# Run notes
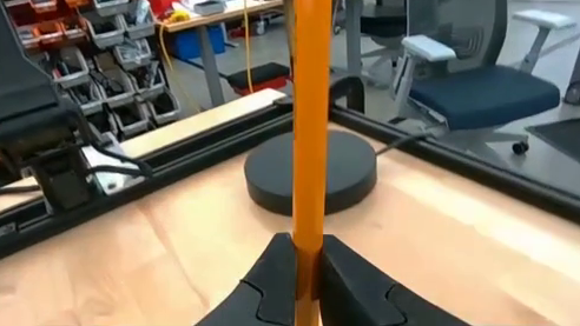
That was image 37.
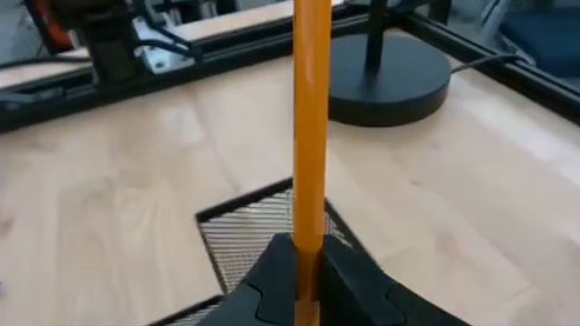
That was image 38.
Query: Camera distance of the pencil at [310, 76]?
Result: 8.3 centimeters
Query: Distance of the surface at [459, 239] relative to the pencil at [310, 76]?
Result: 22.4 centimeters
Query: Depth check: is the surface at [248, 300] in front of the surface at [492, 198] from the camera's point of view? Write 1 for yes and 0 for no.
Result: 1
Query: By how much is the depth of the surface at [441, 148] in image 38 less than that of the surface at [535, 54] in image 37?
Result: 137.1 centimeters
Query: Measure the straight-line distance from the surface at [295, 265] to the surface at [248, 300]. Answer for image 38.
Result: 2.0 centimeters
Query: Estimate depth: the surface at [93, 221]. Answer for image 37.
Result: 43.3 centimeters
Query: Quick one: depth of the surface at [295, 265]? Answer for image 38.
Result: 8.2 centimeters
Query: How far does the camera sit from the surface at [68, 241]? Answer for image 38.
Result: 27.5 centimeters
